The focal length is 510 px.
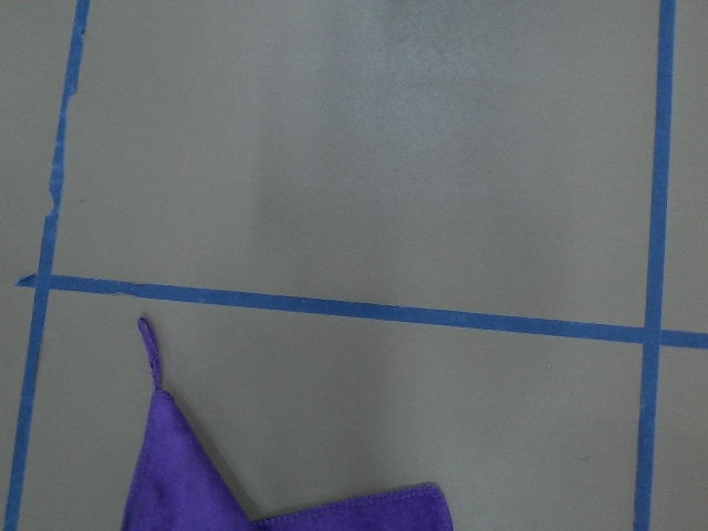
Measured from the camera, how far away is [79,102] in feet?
1.163

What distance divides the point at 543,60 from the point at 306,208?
0.601 ft

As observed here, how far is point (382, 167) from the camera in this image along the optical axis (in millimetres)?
337

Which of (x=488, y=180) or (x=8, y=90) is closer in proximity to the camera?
(x=488, y=180)

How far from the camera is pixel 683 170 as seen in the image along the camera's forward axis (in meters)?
0.324

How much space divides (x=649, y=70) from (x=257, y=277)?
0.288 metres

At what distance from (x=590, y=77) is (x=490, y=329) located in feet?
0.576

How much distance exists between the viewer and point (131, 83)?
0.353 m

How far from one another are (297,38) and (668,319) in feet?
0.991

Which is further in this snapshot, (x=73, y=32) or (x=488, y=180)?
(x=73, y=32)

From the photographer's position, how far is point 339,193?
33.8 cm

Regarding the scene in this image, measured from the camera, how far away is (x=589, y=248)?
1.064 feet

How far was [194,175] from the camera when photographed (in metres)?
0.345

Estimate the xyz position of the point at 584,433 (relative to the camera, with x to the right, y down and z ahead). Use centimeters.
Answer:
(14.2, 10.5, 31.7)

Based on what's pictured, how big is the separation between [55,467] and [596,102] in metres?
0.428

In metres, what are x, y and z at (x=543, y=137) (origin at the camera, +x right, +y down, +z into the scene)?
(0.122, -0.082, 0.331)

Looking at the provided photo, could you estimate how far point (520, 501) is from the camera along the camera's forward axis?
31.7 cm

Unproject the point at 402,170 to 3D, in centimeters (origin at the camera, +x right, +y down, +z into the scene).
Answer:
(3.1, -6.1, 33.6)

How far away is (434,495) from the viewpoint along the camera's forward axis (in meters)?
0.318

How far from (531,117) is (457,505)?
0.251 meters
